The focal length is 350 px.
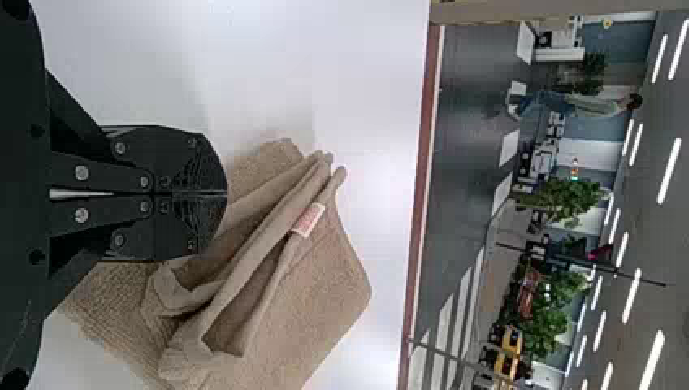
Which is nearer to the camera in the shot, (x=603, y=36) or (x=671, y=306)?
(x=671, y=306)

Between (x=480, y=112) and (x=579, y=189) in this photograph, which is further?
(x=579, y=189)

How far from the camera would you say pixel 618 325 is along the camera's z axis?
7313mm

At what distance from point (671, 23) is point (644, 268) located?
21.744 ft

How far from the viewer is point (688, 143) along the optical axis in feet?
19.77

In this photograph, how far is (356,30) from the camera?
0.36 m

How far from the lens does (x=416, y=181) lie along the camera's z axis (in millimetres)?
3032

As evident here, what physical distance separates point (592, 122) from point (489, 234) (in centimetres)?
834.2

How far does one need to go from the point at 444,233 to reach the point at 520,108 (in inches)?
175.35

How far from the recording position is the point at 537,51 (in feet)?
25.17

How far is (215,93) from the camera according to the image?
0.24 metres

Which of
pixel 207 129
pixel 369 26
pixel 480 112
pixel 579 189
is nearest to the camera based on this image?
pixel 207 129

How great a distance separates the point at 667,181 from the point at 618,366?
3.65m

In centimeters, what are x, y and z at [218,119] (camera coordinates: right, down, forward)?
(-8.8, -5.2, 24.6)

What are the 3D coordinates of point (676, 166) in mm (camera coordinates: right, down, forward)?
(5949, -483, 6246)

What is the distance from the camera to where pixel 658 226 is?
20.785 ft

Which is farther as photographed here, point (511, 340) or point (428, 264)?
point (511, 340)

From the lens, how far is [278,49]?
0.28m

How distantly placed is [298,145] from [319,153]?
2.2 cm

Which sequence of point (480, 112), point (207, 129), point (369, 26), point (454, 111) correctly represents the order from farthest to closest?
point (480, 112) > point (454, 111) > point (369, 26) > point (207, 129)

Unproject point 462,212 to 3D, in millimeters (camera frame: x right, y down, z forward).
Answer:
(1497, 236, 4478)

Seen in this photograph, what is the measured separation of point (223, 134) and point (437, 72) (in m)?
2.96

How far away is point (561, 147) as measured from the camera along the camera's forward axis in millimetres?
12214
